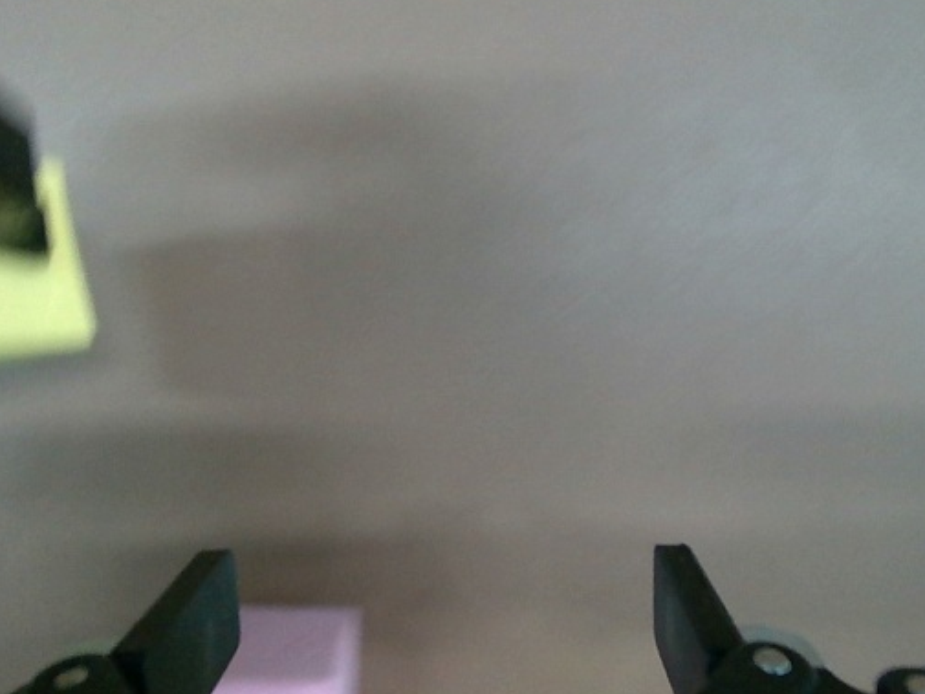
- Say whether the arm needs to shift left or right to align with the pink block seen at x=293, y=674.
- Pretty sure it's left.
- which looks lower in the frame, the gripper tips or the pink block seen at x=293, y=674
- In the frame, the pink block seen at x=293, y=674 appears lower than the gripper tips.
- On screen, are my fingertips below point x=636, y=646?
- No.
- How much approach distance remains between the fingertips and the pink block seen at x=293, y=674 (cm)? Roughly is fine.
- About 8 centimeters, forward only.
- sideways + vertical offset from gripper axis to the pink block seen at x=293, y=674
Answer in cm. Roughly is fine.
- It's 6 centimeters left and 9 centimeters down in the gripper's frame.
